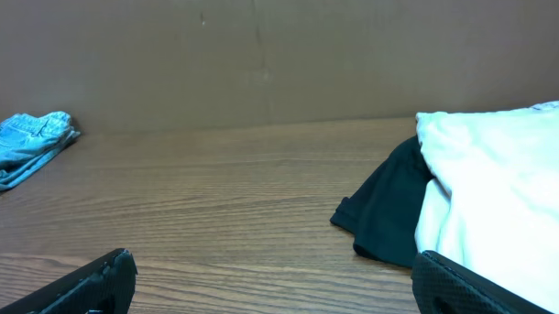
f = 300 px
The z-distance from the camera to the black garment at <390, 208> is 0.343 meters.
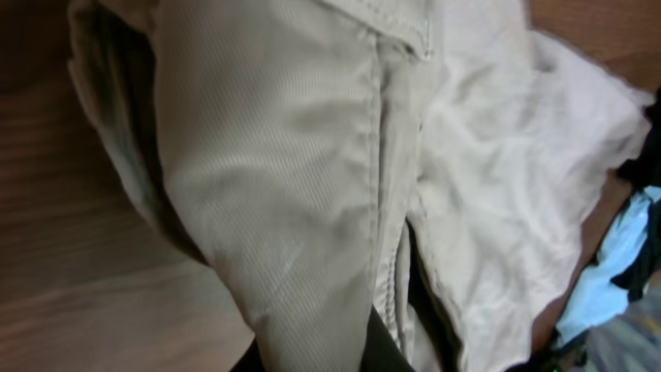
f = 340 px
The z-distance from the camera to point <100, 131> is 0.134 meters.
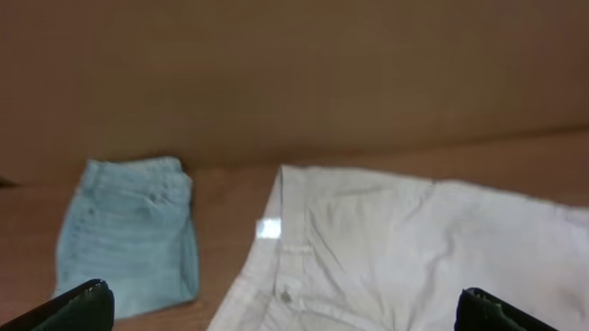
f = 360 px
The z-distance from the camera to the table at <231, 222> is 0.637 meters.
